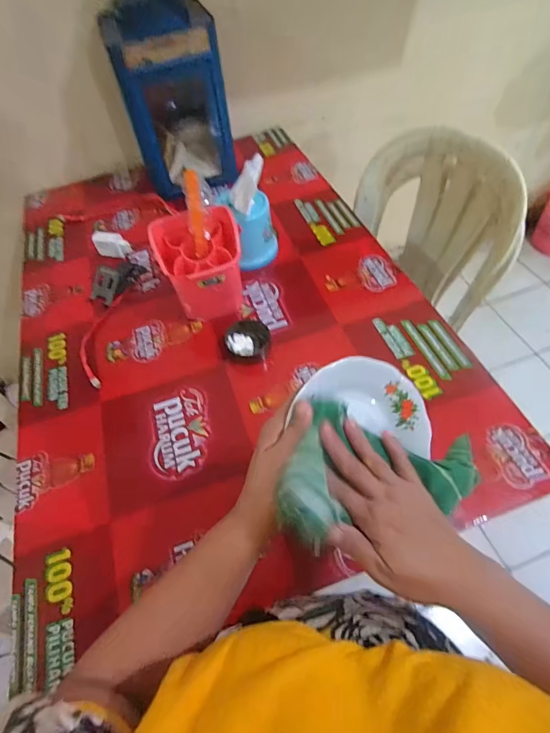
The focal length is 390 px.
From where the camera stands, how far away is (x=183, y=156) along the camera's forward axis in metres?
1.042

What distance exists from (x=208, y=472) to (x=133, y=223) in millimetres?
763

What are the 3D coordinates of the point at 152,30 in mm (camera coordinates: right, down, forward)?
(-273, -752, 862)

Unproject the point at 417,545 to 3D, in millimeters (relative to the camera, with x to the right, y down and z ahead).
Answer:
(119, 150, 333)

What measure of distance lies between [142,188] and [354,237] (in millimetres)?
699

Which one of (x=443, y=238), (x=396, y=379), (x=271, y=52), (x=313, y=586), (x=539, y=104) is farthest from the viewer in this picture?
(x=539, y=104)

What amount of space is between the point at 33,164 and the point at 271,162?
75.1 centimetres

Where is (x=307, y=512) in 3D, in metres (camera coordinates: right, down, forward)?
(0.023, 0.105, 0.284)

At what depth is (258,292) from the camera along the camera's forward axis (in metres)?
0.845

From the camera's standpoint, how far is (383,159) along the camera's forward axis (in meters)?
0.995

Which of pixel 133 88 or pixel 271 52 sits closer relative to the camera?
pixel 133 88

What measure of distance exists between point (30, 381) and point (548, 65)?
205.0cm

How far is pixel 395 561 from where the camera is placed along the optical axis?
32.2cm

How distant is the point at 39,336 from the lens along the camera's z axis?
0.818 meters

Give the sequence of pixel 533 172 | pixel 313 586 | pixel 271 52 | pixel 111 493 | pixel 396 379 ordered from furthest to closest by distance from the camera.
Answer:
1. pixel 533 172
2. pixel 271 52
3. pixel 111 493
4. pixel 313 586
5. pixel 396 379

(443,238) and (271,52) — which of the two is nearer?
(443,238)

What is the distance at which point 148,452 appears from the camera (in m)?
0.645

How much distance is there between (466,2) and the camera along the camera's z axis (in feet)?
4.701

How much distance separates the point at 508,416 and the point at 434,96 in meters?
1.581

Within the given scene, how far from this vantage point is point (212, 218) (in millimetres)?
730

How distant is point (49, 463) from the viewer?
656mm

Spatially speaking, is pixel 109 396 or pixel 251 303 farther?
pixel 251 303

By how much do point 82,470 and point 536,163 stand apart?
2.176 meters
